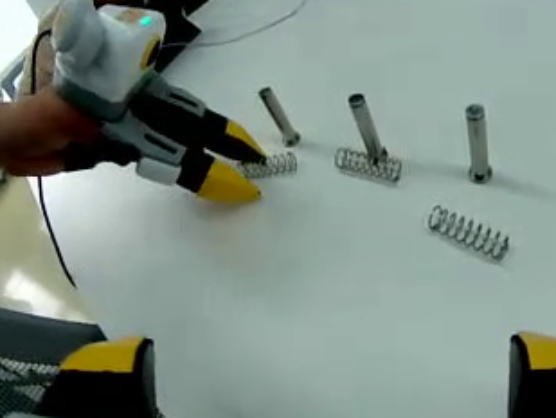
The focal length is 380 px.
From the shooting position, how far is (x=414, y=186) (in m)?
0.247

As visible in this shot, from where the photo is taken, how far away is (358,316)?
8.34 inches

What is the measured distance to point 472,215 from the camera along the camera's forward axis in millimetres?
214

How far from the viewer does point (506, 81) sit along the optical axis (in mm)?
263

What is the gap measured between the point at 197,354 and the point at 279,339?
0.063 meters

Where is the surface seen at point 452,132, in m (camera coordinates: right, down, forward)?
(0.131, -0.056, 0.260)

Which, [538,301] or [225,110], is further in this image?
[225,110]

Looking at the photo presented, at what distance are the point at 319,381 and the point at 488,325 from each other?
0.097m

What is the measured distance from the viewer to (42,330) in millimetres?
262

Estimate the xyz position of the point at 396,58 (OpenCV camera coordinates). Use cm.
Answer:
(11.8, -15.1, 34.8)

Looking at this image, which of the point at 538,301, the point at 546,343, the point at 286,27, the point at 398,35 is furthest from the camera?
the point at 286,27

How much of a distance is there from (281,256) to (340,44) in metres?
0.280

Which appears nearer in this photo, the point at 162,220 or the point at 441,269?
the point at 441,269

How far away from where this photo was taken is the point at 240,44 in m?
0.543

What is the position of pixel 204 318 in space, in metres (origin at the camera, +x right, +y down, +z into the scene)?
(-0.054, 0.078, 0.261)

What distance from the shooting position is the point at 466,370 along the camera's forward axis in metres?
0.164

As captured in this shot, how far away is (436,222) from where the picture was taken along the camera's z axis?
0.711ft

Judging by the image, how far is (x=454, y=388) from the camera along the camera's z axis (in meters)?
0.162

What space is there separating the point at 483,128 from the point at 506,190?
0.159 ft

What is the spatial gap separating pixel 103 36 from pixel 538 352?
268 millimetres

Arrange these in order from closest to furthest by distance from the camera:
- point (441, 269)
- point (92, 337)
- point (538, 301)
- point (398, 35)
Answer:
point (538, 301) < point (441, 269) < point (92, 337) < point (398, 35)

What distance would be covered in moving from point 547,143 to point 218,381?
27.4 cm

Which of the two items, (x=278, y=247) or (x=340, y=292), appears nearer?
(x=340, y=292)
